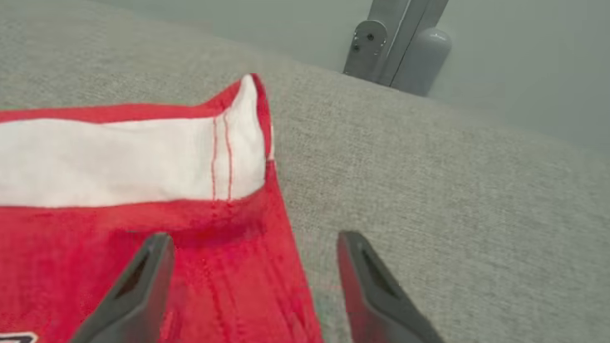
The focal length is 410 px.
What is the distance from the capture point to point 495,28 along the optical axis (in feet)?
1.52

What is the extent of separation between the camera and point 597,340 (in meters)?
0.15

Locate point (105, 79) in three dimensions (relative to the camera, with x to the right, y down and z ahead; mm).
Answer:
(-92, -43, 183)

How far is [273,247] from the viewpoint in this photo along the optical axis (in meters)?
0.14

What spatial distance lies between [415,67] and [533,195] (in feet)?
1.14

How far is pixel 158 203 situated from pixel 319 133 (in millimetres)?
85

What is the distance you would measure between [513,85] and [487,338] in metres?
0.42

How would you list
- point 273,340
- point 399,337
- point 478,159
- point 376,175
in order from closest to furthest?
point 399,337 → point 273,340 → point 376,175 → point 478,159

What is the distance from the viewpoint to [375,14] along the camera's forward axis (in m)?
0.48

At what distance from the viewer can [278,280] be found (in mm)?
134

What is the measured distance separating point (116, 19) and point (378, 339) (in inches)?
8.85

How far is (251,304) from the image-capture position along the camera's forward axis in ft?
0.41

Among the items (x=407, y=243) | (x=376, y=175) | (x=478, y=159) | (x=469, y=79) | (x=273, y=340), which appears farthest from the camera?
(x=469, y=79)

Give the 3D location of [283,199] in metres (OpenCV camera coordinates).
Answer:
(-0.008, 0.011, 0.158)

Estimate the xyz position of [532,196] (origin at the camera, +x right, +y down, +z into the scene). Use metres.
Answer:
(0.096, 0.011, 0.191)

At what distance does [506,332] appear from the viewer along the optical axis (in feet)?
0.47

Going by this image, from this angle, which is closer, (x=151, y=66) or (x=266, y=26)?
(x=151, y=66)

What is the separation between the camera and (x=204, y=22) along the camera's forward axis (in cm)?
52.6

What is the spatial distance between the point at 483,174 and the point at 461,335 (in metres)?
0.08

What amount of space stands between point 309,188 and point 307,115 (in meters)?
0.05

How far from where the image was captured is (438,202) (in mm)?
176

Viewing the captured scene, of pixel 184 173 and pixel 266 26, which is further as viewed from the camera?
pixel 266 26

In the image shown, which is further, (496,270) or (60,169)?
(496,270)
